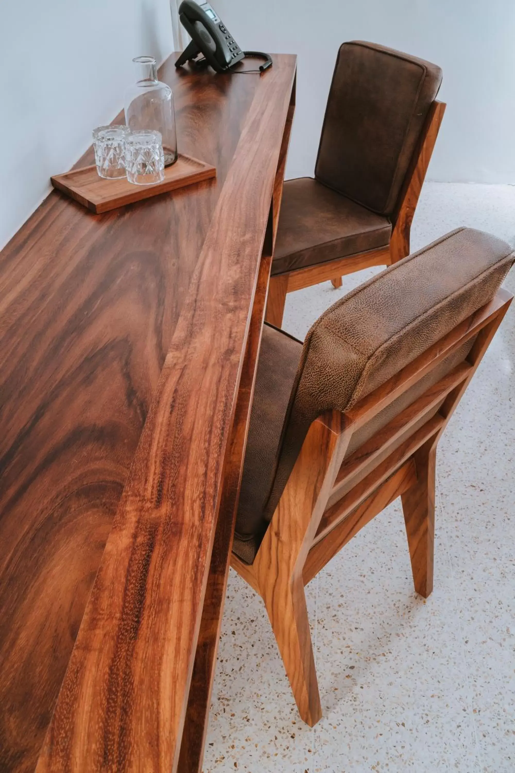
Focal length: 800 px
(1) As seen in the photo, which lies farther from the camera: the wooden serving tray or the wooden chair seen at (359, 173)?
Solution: wooden chair
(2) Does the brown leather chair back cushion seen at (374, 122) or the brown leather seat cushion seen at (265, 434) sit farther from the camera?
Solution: brown leather chair back cushion
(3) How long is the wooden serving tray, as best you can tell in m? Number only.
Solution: 0.30
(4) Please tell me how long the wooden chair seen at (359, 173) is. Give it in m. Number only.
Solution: 0.77
